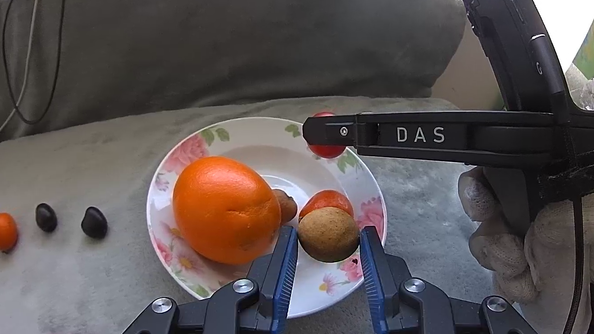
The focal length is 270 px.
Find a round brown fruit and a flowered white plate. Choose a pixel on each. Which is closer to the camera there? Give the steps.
Round brown fruit: pixel (328, 234), depth ≈ 11.4 cm
Flowered white plate: pixel (271, 145), depth ≈ 24.5 cm
Comparison: 11.4 < 24.5
Answer: round brown fruit
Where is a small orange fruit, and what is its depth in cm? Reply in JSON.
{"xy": [226, 209], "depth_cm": 13.8}
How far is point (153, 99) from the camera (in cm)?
27.1
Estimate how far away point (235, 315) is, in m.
0.065
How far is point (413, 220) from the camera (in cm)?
24.4
